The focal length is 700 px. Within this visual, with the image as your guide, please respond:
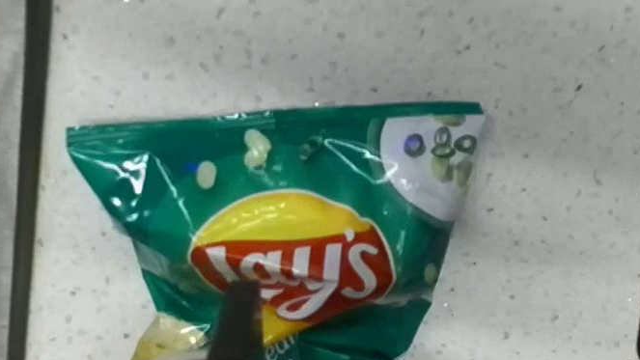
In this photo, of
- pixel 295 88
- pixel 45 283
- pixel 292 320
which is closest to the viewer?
pixel 292 320

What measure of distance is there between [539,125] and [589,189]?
33 millimetres

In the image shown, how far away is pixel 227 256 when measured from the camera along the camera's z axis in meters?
0.203

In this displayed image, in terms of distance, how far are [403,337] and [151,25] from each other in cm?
13.3

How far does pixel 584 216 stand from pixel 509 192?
3.1cm

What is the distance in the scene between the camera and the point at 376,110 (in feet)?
0.738

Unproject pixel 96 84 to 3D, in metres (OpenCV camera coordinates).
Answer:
(-0.070, -0.030, 0.223)

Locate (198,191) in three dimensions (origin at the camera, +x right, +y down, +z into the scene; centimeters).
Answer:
(-3.6, 0.4, 20.9)

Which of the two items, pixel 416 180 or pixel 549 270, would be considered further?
pixel 549 270

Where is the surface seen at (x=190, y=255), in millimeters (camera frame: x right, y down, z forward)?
(-38, 22, 207)

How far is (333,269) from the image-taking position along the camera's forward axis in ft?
0.669

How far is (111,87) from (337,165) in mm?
75

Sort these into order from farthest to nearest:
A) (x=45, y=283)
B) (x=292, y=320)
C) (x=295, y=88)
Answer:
(x=45, y=283) > (x=295, y=88) > (x=292, y=320)

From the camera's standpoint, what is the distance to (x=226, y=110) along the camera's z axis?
229mm

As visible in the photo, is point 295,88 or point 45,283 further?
point 45,283

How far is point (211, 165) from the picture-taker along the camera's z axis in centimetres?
21.2

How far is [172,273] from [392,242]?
0.070 meters

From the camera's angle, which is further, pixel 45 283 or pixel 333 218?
pixel 45 283

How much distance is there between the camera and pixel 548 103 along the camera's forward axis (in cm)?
23.3

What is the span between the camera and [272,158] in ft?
0.703

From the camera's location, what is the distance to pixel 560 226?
0.257 metres

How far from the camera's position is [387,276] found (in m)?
0.208
